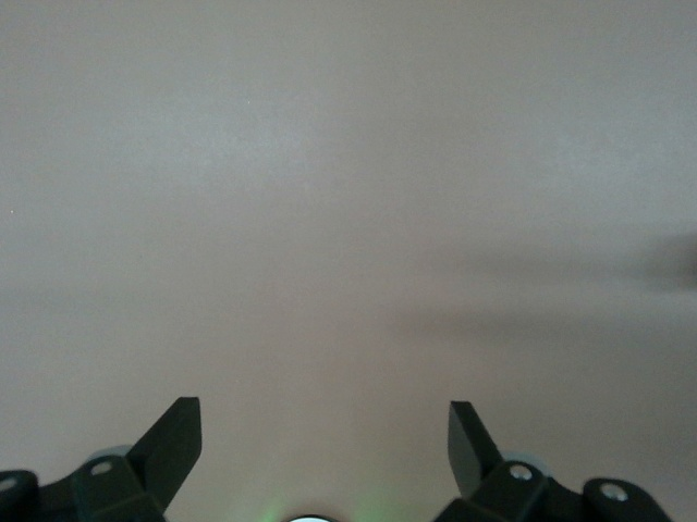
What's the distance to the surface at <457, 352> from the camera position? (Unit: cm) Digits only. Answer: 62.6
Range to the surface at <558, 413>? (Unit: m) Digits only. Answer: 0.638
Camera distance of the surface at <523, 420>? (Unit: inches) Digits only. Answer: 25.2
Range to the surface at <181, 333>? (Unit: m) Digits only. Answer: 0.636
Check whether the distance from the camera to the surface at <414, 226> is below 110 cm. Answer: yep
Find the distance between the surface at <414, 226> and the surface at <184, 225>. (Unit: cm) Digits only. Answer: 32.9
